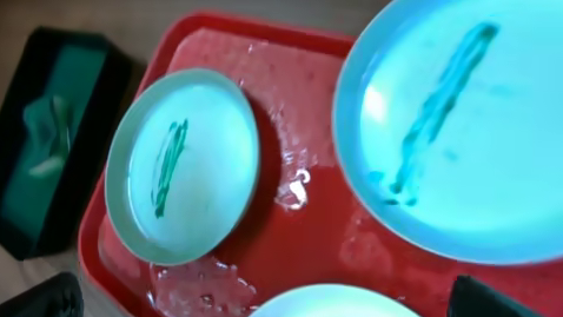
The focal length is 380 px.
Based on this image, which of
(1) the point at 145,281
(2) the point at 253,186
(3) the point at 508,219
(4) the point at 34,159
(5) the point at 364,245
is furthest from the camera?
(4) the point at 34,159

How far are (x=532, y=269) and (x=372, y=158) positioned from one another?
115 mm

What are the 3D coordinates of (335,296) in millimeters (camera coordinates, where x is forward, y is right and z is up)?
(264, 36, -94)

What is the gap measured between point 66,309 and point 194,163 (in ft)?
0.91

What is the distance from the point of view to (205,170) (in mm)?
351

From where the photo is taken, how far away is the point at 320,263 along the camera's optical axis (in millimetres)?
287

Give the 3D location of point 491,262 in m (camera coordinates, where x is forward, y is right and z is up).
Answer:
(0.221, 0.119, -0.059)

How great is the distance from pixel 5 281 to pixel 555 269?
0.56 m

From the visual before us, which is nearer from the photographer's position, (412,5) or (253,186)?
(412,5)

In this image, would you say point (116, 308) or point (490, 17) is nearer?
point (490, 17)

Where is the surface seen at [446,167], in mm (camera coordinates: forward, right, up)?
(258, 109, -6)

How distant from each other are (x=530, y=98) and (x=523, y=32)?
0.04m

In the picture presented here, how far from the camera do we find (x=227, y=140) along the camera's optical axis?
34.6 cm

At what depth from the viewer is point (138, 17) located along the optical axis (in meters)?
0.45

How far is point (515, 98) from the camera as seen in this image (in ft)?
0.79

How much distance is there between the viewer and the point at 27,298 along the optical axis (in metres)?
0.07

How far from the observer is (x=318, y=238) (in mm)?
291

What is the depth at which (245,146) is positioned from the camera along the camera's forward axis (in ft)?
1.10

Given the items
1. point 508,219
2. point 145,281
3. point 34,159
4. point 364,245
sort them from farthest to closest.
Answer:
point 34,159
point 145,281
point 364,245
point 508,219

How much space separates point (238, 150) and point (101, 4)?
0.32 metres

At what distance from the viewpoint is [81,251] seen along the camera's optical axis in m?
0.39

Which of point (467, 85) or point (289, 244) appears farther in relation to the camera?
point (289, 244)

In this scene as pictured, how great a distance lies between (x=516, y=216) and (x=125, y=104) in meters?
0.38
